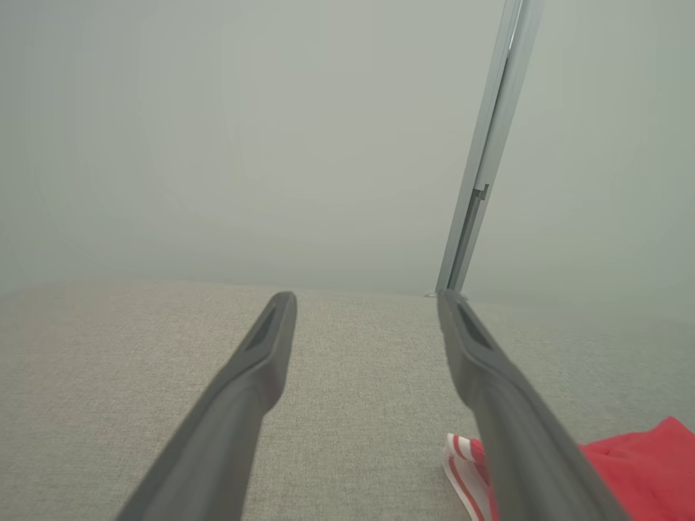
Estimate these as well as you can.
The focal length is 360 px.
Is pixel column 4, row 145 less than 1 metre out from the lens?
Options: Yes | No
Yes
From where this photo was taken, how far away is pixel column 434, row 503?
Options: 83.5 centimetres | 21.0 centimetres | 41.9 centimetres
21.0 centimetres
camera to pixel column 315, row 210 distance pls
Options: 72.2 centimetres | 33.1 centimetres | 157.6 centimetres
72.2 centimetres
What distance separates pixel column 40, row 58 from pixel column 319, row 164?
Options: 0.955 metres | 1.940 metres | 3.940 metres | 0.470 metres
0.470 metres
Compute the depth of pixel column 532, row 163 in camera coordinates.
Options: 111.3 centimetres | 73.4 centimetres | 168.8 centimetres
73.4 centimetres
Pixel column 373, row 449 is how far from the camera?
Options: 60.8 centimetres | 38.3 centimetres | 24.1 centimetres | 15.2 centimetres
24.1 centimetres
